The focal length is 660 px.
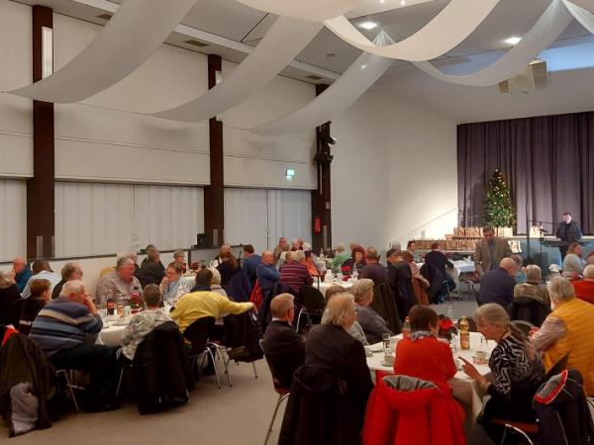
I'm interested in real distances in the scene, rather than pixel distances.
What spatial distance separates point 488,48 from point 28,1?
8265mm

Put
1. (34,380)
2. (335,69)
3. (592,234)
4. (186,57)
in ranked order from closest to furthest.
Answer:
(34,380) < (186,57) < (335,69) < (592,234)

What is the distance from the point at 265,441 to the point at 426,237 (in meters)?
14.0

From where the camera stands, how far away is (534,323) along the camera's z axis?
577 centimetres

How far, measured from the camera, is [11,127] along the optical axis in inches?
369

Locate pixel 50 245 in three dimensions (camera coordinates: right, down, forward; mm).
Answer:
(-3640, 345, 9842)

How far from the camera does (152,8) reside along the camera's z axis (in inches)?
257

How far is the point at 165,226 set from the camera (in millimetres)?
12088

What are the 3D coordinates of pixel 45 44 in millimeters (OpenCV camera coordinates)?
(-3683, -2600, 9727)

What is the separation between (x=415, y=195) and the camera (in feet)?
57.6

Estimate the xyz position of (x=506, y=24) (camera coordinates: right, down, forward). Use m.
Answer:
(3.62, -3.43, 11.19)

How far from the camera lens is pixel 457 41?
22.5ft

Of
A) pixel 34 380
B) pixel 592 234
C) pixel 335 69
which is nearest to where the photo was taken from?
pixel 34 380

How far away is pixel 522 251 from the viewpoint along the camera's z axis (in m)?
13.9

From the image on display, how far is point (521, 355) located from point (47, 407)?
3.71 m

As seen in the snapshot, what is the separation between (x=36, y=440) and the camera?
4.89 metres

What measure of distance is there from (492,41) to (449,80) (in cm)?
259

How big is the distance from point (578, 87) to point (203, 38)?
920cm

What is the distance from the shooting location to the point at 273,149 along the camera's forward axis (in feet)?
46.0

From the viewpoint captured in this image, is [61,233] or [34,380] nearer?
[34,380]

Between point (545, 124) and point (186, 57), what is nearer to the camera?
point (186, 57)

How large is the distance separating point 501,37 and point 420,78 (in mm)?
3396

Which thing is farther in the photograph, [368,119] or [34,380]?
[368,119]
